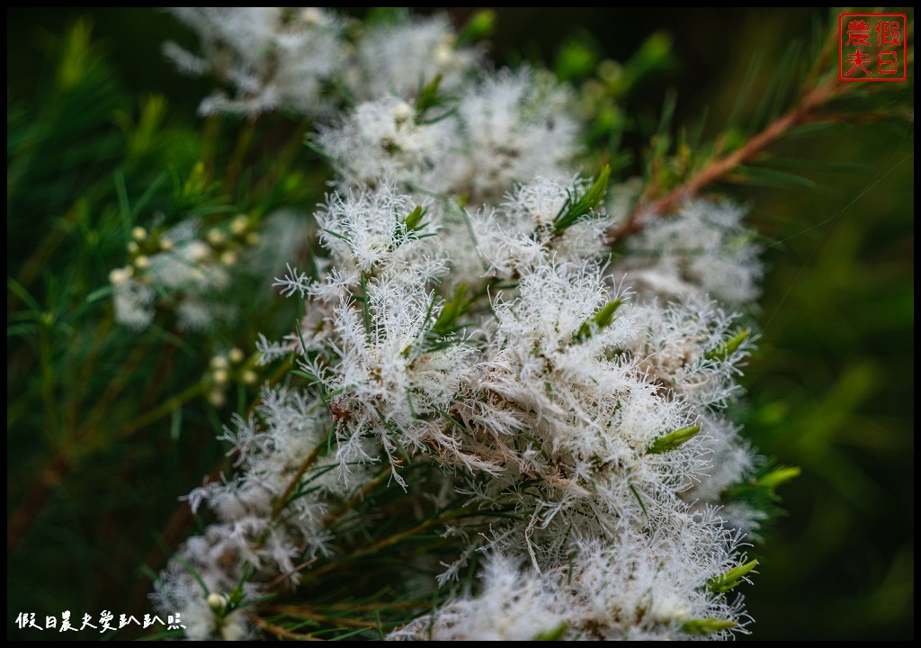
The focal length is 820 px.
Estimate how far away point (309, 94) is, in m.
0.200
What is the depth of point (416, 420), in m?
0.135
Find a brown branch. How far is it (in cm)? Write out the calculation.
Position in the image: (731, 158)
Edge pixels: (610, 238), (840, 88)
Apparent size = √((840 − 610)² + (238 − 88)²) = 275 px
Physical size ≈ 6.5 cm
Distance = focal length × physical size / apparent size = 820 × 6.5 / 275 = 19.4 cm
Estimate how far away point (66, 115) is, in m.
0.220
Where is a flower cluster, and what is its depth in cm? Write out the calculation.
Position in the image: (482, 350)
Edge pixels: (293, 13), (639, 636)
Apparent size = √((639 − 293)² + (636 − 13)²) = 713 px
Physical size ≈ 13.0 cm
Distance = focal length × physical size / apparent size = 820 × 13.0 / 713 = 15.0 cm
